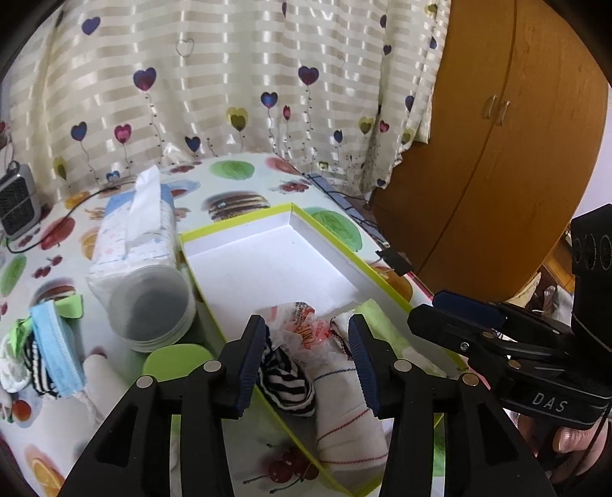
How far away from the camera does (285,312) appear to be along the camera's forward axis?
166mm

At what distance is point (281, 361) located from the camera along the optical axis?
0.155 meters

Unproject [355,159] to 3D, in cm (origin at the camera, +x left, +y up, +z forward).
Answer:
(-19.9, 39.9, 86.5)

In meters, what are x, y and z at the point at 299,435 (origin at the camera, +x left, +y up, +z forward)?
(0.004, -0.120, 0.129)

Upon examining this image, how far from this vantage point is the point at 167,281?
151mm

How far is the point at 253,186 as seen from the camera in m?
0.383

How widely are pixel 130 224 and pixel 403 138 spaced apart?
0.899 metres

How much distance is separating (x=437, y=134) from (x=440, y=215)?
325 millimetres

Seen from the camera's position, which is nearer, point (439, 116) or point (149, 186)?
point (149, 186)

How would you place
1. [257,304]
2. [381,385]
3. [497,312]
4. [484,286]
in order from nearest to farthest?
[381,385]
[497,312]
[257,304]
[484,286]

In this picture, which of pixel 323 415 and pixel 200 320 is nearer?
pixel 323 415

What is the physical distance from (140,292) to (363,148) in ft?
3.006

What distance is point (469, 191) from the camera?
2.236 feet

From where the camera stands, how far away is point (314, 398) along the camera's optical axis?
0.451 ft

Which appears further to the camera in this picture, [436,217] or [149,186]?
[436,217]

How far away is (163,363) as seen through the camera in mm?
108

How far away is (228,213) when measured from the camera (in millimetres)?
323

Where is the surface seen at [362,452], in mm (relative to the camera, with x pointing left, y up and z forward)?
(-34, -114, 102)

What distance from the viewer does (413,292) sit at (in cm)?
26.7

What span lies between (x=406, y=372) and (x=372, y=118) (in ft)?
3.013

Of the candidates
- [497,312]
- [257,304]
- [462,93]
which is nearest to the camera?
[497,312]

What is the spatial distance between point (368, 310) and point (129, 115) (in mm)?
637

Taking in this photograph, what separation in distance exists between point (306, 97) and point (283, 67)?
14.1 cm
